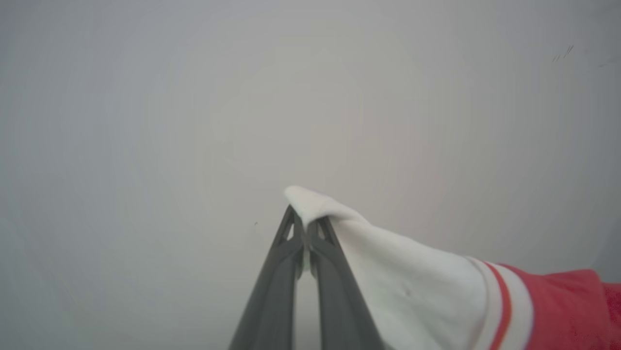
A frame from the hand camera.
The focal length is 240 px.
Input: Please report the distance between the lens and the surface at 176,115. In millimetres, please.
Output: roughly 353 mm
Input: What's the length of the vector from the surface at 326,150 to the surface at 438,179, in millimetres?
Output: roughly 202 mm
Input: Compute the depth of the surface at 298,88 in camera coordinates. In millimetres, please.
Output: roughly 364 mm
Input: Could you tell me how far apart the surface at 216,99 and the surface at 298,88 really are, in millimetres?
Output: roughly 124 mm
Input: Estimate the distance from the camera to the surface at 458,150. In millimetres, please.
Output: roughly 407 mm
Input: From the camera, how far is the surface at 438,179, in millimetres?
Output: roughly 410 mm
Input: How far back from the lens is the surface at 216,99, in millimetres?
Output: roughly 356 mm
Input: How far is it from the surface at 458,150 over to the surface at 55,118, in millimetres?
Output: roughly 645 mm
